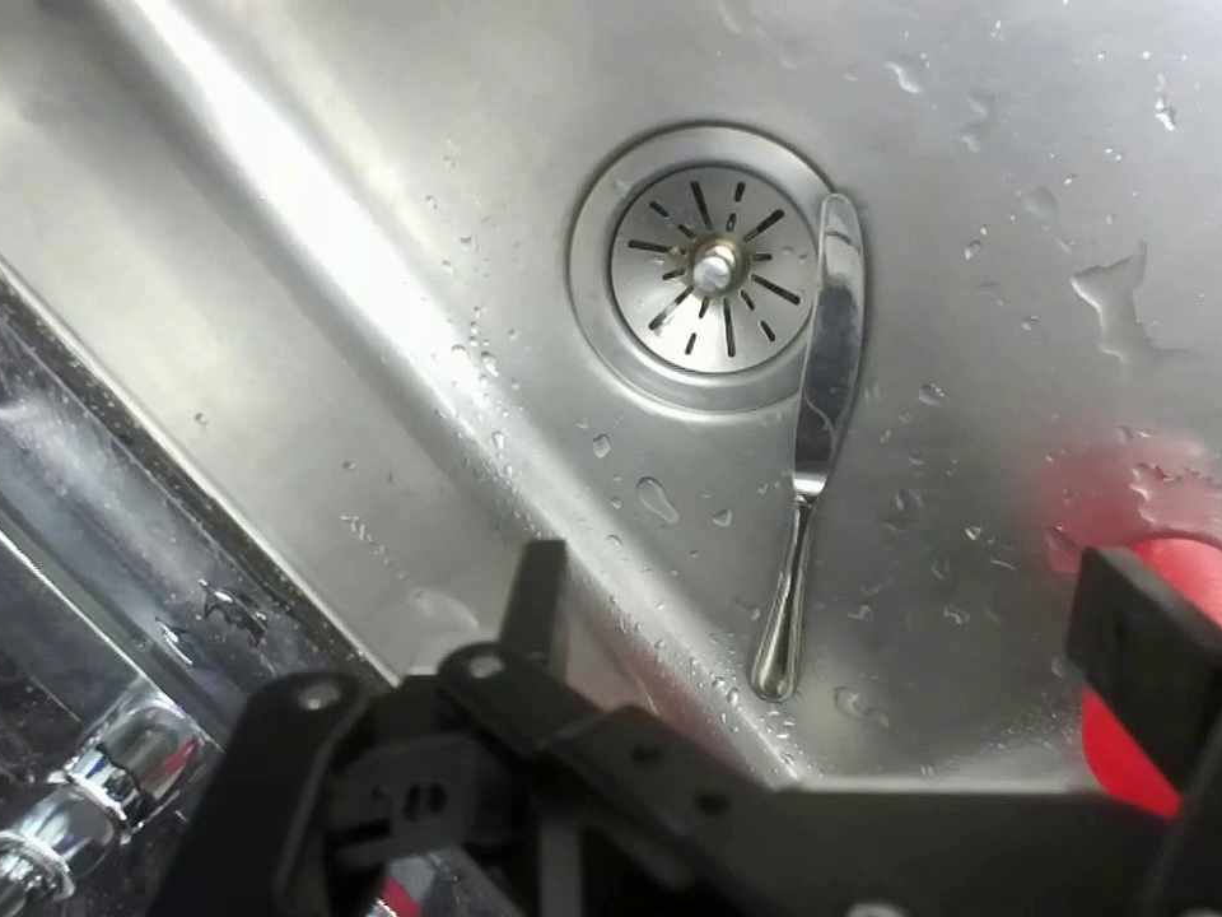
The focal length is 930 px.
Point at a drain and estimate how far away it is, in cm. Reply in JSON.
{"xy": [690, 246], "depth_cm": 35.7}
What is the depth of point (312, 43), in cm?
34.9
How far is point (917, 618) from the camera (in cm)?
40.1
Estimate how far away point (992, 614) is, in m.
0.390
